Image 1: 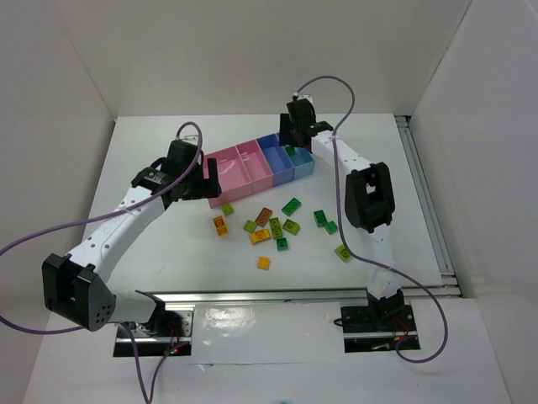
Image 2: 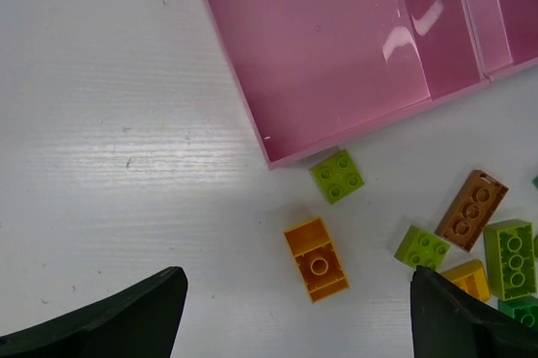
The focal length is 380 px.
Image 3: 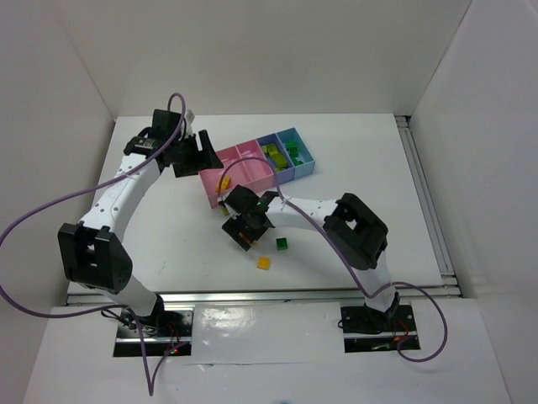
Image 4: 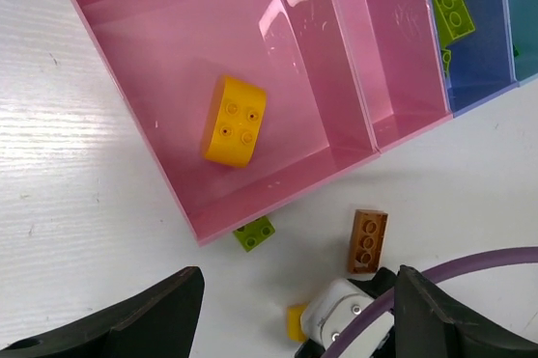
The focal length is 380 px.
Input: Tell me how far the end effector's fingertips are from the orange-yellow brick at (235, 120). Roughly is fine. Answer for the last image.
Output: 159 mm
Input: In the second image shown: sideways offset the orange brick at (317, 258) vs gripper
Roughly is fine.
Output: 20 mm right
